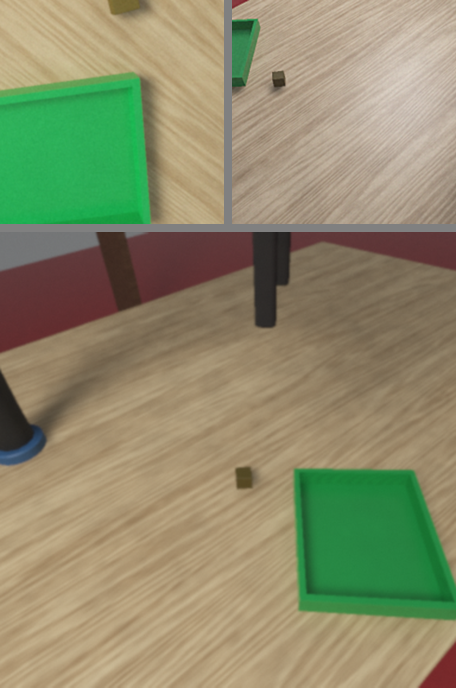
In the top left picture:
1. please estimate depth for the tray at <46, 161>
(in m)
0.398
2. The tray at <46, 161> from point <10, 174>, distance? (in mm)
41
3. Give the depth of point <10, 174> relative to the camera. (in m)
0.396
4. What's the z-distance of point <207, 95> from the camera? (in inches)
16.0
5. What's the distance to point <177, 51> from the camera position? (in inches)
15.2
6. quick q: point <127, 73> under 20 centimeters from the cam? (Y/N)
N
